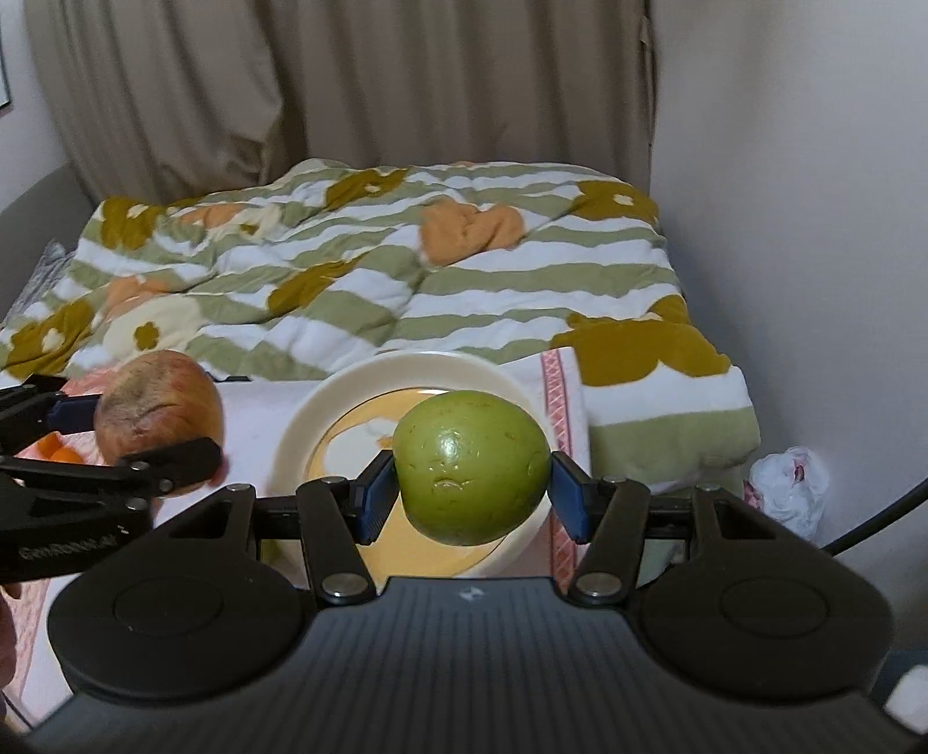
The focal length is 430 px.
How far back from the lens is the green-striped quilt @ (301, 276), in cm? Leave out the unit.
80.5
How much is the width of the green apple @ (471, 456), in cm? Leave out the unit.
4.6
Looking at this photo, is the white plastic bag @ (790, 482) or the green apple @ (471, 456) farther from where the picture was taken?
white plastic bag
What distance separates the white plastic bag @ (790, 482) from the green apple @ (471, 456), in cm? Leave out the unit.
64.7
